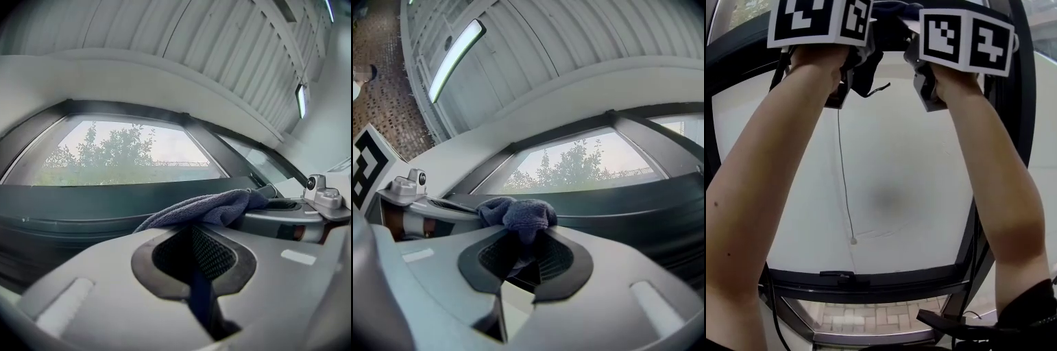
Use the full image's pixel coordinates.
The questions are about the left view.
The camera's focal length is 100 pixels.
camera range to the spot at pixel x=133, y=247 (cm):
6.4
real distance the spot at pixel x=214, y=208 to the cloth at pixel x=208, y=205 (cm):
0.8
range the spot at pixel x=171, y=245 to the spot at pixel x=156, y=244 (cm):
2.0
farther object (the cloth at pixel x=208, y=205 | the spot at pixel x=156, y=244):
cloth at pixel x=208, y=205
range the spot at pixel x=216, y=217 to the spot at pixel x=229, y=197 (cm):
2.6
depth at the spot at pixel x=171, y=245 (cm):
8.1
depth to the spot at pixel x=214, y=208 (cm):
10.4
